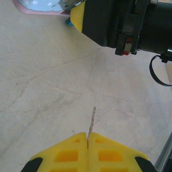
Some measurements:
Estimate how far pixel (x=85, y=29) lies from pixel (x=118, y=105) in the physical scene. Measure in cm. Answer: approx. 16.2 centimetres
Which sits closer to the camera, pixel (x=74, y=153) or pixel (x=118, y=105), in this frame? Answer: pixel (x=74, y=153)
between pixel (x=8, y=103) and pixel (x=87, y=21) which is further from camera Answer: pixel (x=87, y=21)
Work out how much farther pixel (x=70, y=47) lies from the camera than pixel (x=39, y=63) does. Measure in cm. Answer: approx. 4.4 centimetres
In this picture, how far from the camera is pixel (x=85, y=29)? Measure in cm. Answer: approx. 18.3 centimetres
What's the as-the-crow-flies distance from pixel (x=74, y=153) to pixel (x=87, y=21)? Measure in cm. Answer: approx. 15.4 centimetres
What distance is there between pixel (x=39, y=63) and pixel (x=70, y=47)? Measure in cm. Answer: approx. 6.1 centimetres
